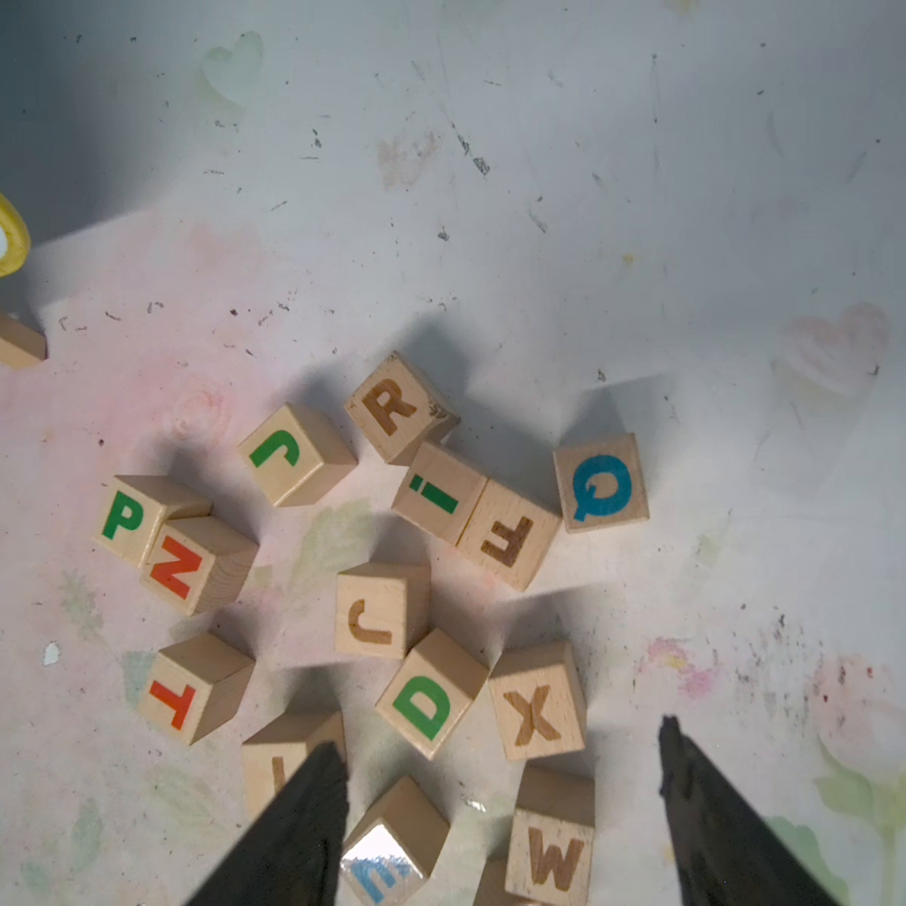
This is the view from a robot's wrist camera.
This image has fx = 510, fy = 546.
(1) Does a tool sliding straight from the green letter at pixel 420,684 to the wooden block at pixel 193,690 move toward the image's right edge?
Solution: no
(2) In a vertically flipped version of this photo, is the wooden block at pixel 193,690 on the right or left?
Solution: left
